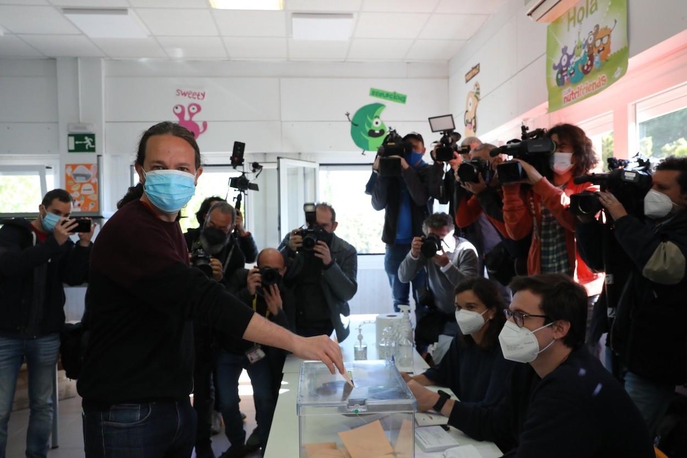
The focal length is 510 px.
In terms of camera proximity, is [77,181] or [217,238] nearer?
[217,238]

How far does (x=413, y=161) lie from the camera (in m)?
3.51

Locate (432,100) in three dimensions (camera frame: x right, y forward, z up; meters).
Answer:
(1.07, 6.05, 1.54)

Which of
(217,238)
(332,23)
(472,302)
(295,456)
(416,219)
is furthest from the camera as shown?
(332,23)

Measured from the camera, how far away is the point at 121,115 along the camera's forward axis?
578 cm

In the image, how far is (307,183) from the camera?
593cm

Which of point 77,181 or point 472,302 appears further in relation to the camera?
point 77,181

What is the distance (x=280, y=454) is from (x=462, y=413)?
1.92 ft

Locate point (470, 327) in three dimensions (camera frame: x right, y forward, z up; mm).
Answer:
(507, 2021, -393)

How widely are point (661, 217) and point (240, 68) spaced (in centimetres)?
497

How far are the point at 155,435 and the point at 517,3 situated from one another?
13.8 ft

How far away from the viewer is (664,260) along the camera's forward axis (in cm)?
176

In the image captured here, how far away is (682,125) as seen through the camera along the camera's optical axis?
2750 millimetres

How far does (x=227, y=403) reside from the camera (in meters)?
2.76

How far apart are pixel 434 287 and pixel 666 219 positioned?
4.94 ft

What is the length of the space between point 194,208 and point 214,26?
2.23 metres

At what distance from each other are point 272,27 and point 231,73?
117 cm

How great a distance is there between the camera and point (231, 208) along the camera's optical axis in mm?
3107

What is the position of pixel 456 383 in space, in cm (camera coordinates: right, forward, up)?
(47, 209, -64)

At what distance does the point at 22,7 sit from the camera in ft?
14.3

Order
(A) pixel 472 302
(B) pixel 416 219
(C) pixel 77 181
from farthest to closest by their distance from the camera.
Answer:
(C) pixel 77 181 > (B) pixel 416 219 > (A) pixel 472 302

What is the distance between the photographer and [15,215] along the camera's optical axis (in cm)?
365
